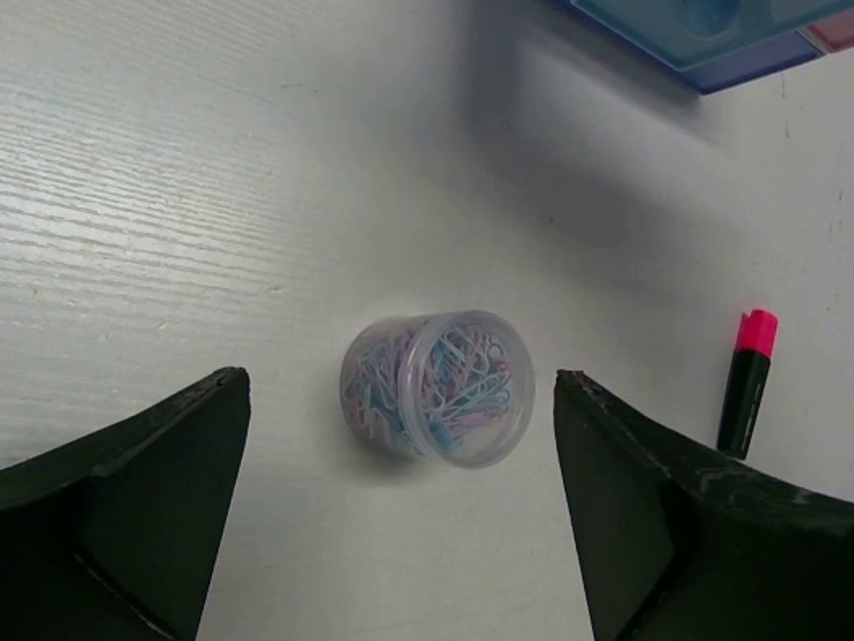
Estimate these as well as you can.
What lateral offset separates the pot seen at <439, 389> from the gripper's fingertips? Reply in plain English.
The TCP must translate sideways to align with the pot seen at <439, 389>, by 12 mm right.
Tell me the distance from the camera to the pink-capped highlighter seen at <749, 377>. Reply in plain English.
The pink-capped highlighter seen at <749, 377> is at a depth of 432 mm.
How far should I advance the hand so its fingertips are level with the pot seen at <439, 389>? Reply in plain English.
The axial distance from the jaws to the pot seen at <439, 389> is 44 mm.
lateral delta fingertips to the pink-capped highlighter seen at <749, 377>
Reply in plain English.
Measured left/right from the fingertips, the pink-capped highlighter seen at <749, 377> sits 229 mm right.
